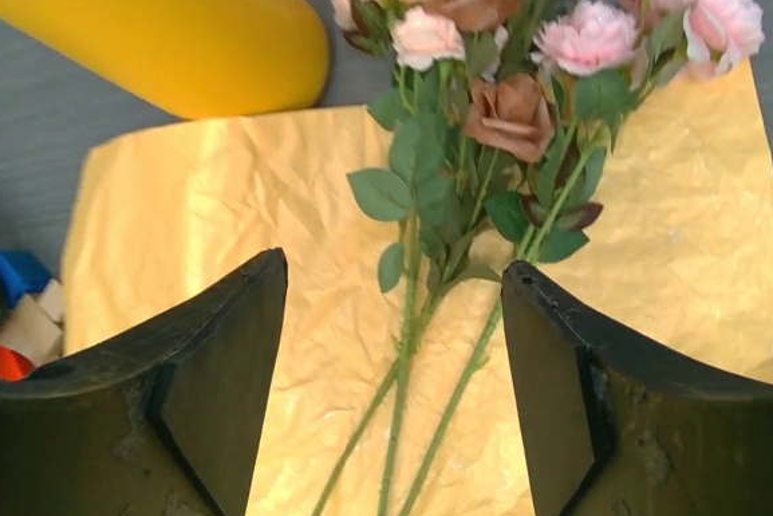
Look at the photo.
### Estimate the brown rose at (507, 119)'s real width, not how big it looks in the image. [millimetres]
52 millimetres

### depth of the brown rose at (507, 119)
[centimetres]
32.9 centimetres

